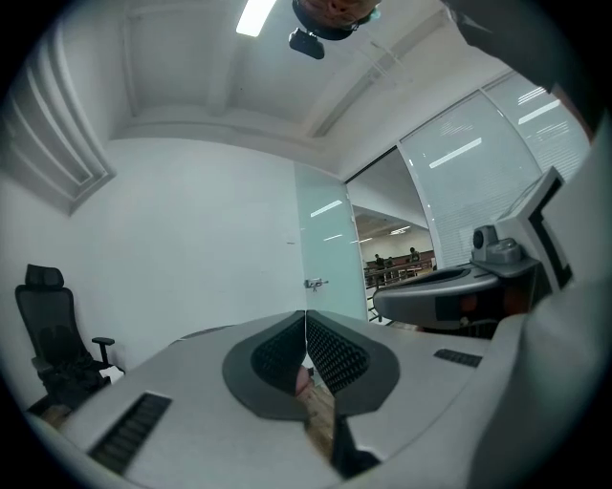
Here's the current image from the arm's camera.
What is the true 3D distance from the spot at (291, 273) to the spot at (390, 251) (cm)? Approx. 483.8 centimeters
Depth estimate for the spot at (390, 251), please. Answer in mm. Approx. 4902 millimeters
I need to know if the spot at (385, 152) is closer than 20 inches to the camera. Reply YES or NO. NO
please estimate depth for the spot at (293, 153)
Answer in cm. Approx. 198.7 centimeters
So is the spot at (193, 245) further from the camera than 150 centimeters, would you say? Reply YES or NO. NO
